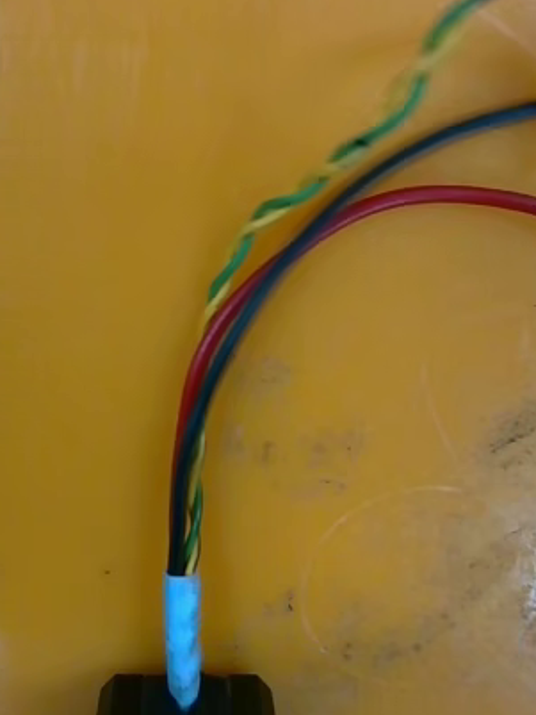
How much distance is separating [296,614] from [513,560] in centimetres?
2.9

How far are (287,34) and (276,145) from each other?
1.1cm

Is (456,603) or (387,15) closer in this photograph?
(387,15)

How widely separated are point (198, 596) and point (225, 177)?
53 mm

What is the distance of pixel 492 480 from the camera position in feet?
0.303

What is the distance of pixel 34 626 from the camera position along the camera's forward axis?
0.092m

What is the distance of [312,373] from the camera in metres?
0.086

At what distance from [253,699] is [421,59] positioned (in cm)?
8.2

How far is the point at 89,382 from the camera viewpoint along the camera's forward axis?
83 mm

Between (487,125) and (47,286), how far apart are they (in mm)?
52

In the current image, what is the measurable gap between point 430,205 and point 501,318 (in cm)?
1.6

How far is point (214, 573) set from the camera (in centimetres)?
9.3

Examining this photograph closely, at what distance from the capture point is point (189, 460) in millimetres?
86

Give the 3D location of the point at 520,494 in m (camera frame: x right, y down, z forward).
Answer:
(0.032, 0.017, 0.093)

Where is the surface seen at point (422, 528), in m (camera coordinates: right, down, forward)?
(0.020, 0.022, 0.093)

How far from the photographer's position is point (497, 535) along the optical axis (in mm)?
95

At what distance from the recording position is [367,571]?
0.095m

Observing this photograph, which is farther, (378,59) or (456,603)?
(456,603)

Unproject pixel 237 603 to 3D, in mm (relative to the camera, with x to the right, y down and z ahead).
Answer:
(-4, 33, 94)

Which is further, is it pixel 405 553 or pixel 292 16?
pixel 405 553

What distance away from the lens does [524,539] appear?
0.096m
